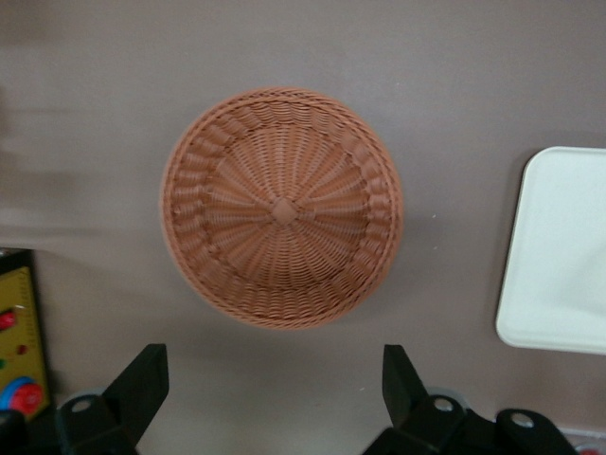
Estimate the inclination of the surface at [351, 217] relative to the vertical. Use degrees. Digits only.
81

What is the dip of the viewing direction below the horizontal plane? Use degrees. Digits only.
77

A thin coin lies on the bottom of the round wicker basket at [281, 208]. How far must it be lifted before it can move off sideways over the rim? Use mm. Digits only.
48

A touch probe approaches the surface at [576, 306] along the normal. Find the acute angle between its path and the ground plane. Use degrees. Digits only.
90

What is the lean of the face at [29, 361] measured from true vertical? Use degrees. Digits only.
0

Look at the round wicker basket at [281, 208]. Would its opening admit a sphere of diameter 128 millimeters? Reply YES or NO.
YES.

